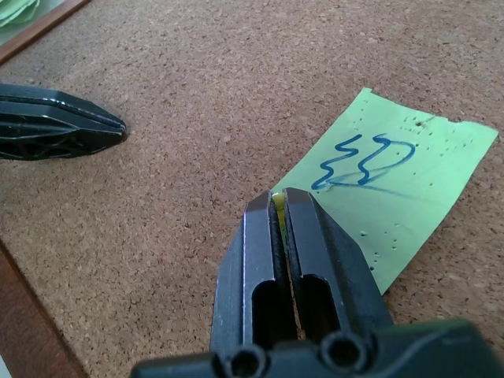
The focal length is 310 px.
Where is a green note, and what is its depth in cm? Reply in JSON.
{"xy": [390, 167], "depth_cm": 12.1}
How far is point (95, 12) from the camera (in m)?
0.218
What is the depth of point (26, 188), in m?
0.146
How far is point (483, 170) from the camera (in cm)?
11.3
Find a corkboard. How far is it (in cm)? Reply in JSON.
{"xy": [224, 88], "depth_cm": 15.7}
